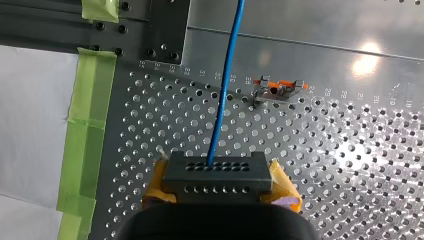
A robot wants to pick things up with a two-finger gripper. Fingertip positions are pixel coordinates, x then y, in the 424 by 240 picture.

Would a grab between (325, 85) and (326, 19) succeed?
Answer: No

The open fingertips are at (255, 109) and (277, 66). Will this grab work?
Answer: Yes

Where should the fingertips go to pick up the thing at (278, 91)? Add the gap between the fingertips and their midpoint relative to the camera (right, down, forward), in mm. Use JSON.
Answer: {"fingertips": [[272, 107], [274, 69]], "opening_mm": 31, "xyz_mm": [50, -33, 250]}

